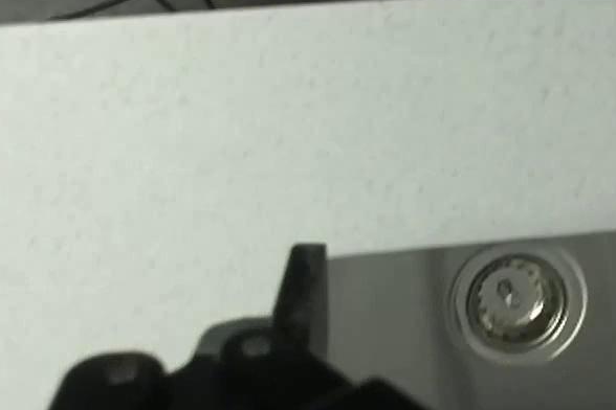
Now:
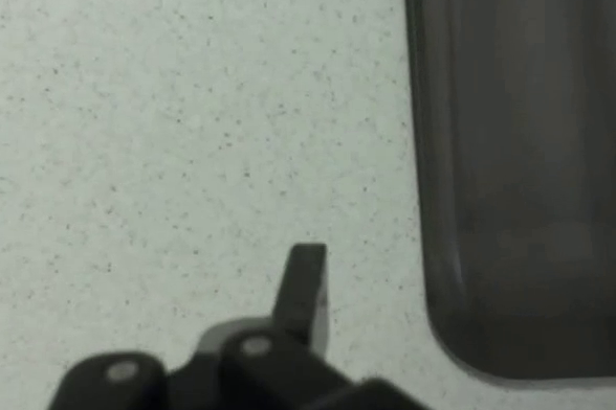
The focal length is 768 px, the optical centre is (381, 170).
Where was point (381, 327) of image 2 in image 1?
out of view
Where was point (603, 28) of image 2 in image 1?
[429, 330]
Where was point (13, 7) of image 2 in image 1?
out of view
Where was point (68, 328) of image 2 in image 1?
out of view
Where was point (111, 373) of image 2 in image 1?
on the gripper
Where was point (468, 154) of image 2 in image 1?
out of view
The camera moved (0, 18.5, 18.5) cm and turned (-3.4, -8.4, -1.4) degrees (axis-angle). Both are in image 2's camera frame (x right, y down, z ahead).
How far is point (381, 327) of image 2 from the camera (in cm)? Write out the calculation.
Match in image 1: out of view, so can't triangulate
Depth by eye: about 34.2 cm
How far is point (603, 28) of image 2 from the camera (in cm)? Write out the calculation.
Match in image 1: (429, 330)
Lens distortion: small
Corrected for the turn = (429, 330) rotated by (3.4, 8.4, 1.4) degrees = (539, 288)
Shift in y = 288 - 28 = 260 px
Pixels from centre = 288 - 170 = 118 px
Depth = (focal length * move down - pixels from centre * move ahead) / shift = (768 * 18.5 - 118 * 18.5) / 260 = (14208 - 2183) / 260 = 12025 / 260 = 46.2 cm
